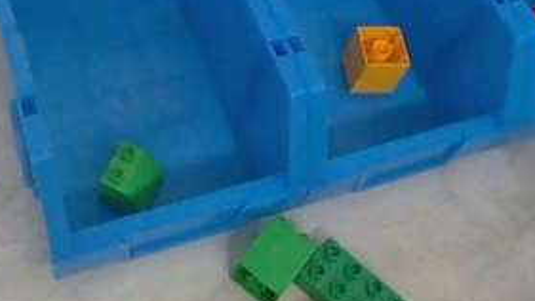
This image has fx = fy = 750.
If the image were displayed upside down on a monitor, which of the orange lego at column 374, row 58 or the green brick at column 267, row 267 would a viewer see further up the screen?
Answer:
The green brick
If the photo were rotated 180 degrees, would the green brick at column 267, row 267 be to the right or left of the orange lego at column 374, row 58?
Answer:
Right
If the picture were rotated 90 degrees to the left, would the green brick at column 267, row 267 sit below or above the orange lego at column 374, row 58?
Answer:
Below
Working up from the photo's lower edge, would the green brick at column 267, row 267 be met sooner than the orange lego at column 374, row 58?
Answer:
Yes
